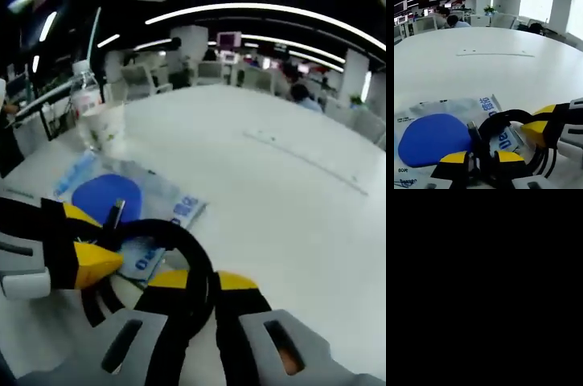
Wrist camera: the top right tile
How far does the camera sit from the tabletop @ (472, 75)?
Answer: 25.4cm
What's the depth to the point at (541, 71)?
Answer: 31.1cm
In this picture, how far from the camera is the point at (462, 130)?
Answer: 13.9cm
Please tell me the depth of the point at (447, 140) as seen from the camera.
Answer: 12.6cm
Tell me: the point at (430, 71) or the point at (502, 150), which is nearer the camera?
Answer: The point at (502, 150)
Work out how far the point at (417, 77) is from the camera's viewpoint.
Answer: 23.8cm
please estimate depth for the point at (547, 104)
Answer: 21.0cm
